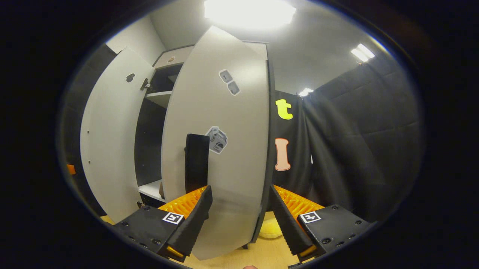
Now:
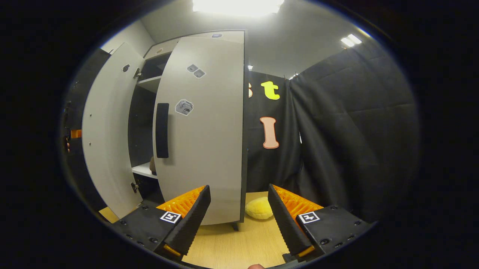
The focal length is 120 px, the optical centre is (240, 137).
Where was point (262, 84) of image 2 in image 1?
[275, 102]
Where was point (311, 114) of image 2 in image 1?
[324, 135]
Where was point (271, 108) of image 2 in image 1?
[284, 129]
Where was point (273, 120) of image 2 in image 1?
[286, 141]
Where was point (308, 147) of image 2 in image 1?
[320, 169]
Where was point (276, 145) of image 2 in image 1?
[287, 167]
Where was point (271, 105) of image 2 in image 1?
[284, 125]
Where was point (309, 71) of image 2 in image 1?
[323, 89]
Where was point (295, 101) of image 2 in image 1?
[308, 121]
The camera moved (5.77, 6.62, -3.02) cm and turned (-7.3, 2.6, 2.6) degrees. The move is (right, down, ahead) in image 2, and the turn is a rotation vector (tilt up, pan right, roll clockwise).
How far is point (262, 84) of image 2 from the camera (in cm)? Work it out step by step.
Match in image 1: (275, 102)
Lens distortion: too large to triangulate
Depth by eye ≈ 119.6 cm
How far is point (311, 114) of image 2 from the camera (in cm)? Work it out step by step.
Match in image 1: (324, 135)
Lens distortion: too large to triangulate
Depth by eye ≈ 90.4 cm
